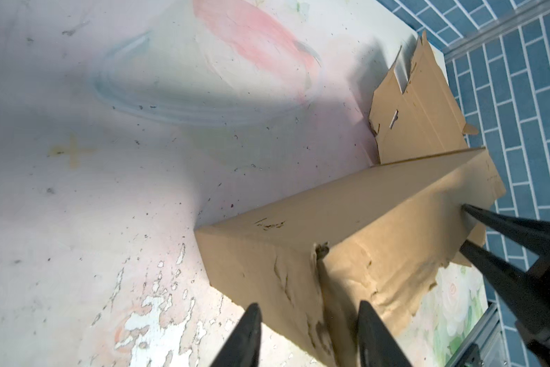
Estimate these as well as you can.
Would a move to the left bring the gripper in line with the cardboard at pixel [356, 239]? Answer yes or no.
no
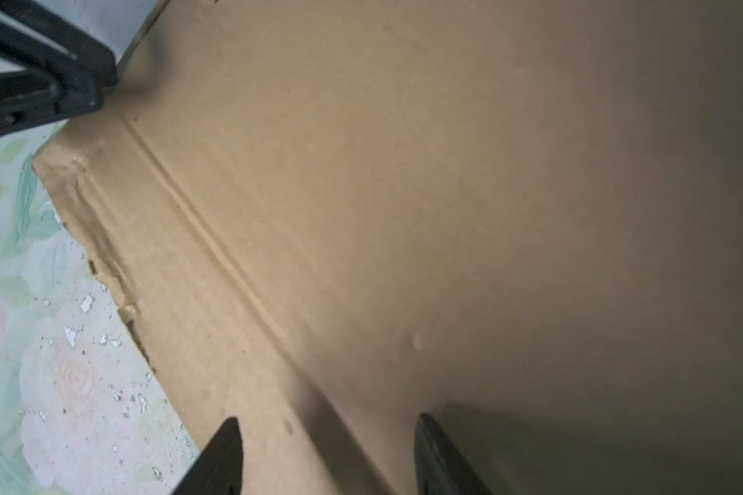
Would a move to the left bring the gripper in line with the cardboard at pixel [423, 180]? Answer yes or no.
no
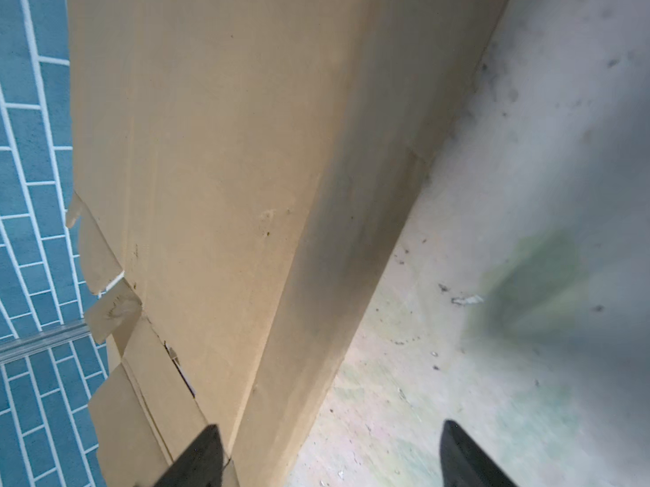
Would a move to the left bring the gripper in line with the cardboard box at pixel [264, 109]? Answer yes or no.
yes
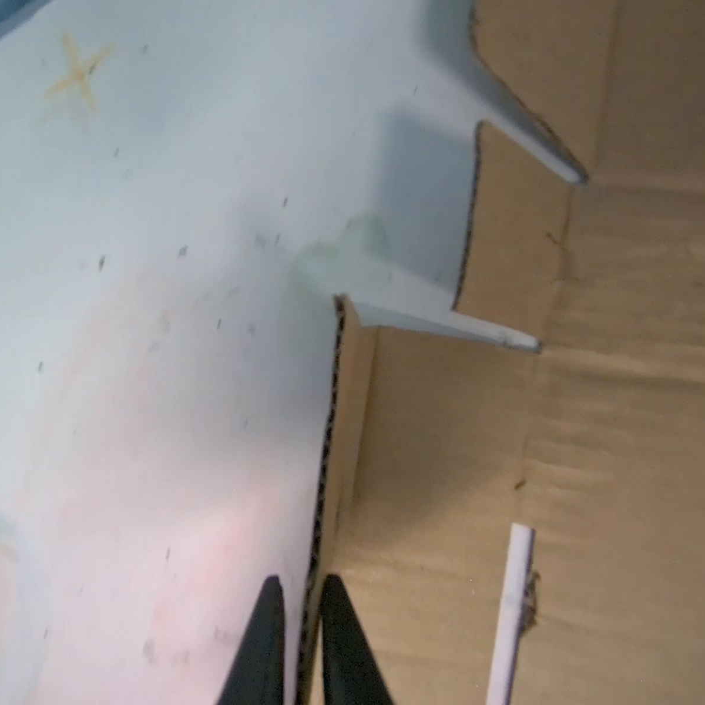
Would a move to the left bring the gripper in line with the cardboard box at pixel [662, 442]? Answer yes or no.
no
